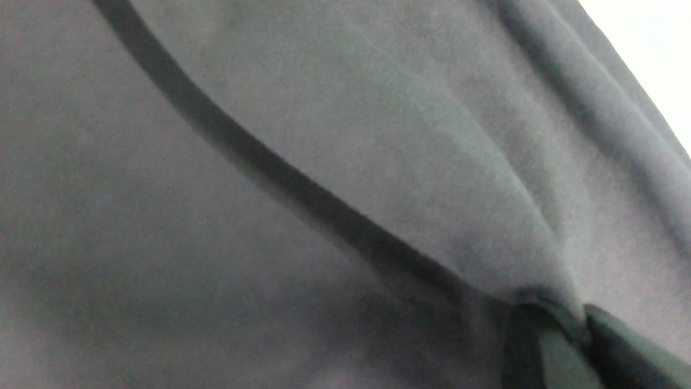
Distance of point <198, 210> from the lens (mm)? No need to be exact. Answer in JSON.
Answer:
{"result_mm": 157}
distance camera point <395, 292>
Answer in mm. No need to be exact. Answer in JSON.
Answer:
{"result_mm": 157}
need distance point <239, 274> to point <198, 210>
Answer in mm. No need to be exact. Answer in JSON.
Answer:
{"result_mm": 21}
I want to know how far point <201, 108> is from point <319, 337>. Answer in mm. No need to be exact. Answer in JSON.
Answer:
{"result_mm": 72}
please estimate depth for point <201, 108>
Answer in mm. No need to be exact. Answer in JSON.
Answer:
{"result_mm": 160}
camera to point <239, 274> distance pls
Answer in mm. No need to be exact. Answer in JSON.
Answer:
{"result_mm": 155}
